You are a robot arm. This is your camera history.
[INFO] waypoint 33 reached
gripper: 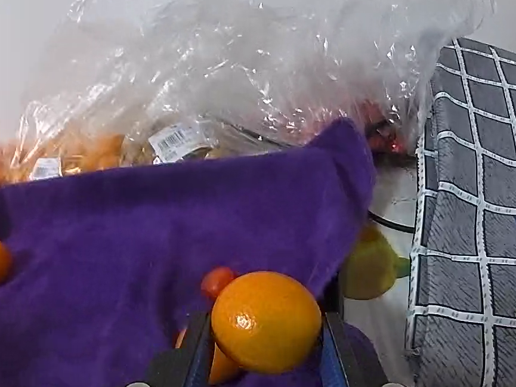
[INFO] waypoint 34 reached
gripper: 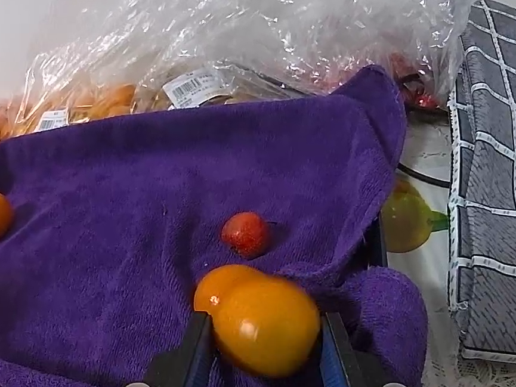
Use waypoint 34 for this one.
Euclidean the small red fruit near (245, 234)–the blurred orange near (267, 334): 8cm
